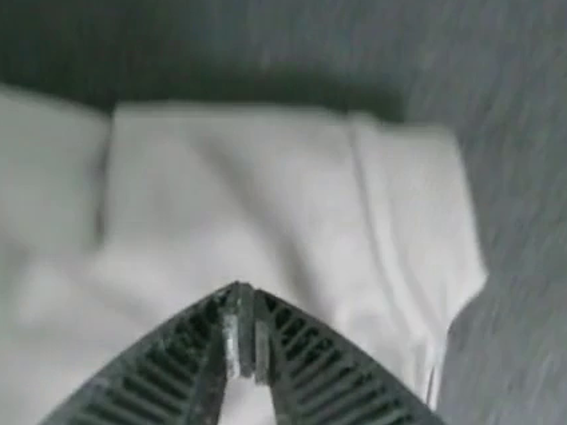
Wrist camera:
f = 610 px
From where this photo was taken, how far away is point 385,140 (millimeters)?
It's about 164 mm away.
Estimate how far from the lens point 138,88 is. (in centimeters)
Looks like 17.5 cm.
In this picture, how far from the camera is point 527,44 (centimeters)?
The camera is 17.7 cm from point 527,44.
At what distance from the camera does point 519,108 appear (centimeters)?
Approximately 18.1 cm.
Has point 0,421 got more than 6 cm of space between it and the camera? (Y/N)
Y
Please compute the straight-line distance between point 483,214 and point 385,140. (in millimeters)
The distance is about 44 mm.
